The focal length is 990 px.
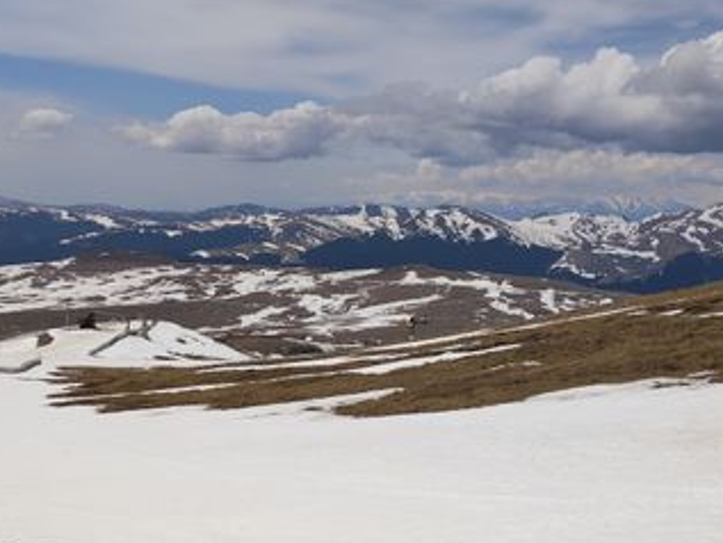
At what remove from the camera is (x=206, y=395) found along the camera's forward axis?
6269 centimetres

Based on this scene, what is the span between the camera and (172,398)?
63.2 m

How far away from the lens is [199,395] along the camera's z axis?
63182 millimetres

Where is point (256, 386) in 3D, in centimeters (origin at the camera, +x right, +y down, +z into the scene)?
(-682, 751, 6401)

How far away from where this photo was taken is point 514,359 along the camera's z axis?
5557cm

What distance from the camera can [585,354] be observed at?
51282mm

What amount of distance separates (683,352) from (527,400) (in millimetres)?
8883

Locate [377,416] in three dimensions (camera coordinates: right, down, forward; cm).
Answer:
(69, 633, 4306)

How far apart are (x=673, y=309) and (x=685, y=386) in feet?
111

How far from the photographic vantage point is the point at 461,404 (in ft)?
139

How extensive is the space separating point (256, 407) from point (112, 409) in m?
12.2

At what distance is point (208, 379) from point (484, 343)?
2262 cm

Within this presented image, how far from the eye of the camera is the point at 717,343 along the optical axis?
45625 mm

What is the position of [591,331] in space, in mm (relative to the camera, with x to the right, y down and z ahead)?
(13827, 3649, 59578)

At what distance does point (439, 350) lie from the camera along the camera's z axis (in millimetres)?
74711

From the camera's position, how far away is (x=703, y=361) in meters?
41.6

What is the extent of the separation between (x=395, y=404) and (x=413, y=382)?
8347mm
